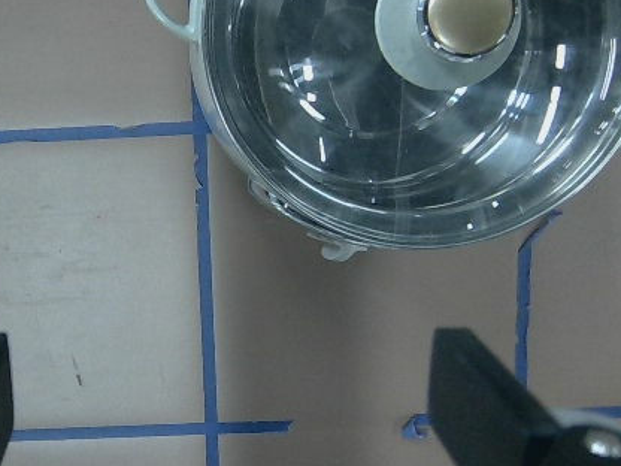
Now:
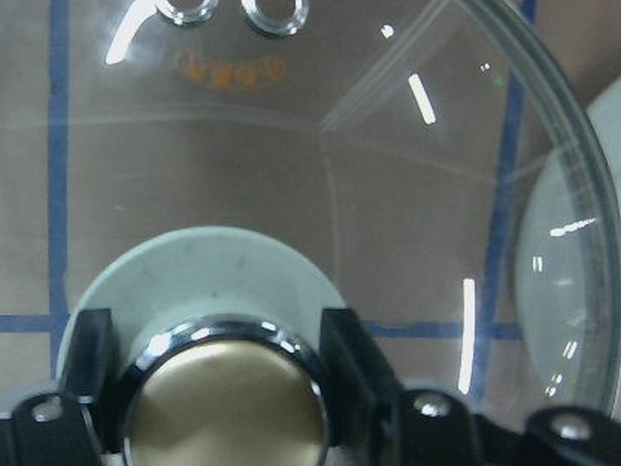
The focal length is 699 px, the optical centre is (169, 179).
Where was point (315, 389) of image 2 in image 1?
on the gripper
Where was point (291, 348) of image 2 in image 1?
moved
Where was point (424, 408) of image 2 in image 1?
on the gripper
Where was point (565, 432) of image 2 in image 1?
on the gripper
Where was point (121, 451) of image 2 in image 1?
on the gripper
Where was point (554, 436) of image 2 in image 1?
on the gripper
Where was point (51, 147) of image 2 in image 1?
out of view
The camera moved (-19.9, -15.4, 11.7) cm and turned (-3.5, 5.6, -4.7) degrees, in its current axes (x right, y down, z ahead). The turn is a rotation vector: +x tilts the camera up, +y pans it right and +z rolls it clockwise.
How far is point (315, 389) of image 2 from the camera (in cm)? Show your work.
In image 1: it moves with the camera, so can't triangulate
Depth ≈ 12.9 cm
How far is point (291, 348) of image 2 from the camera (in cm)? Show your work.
In image 1: it moved, so can't triangulate
Depth ≈ 13.1 cm
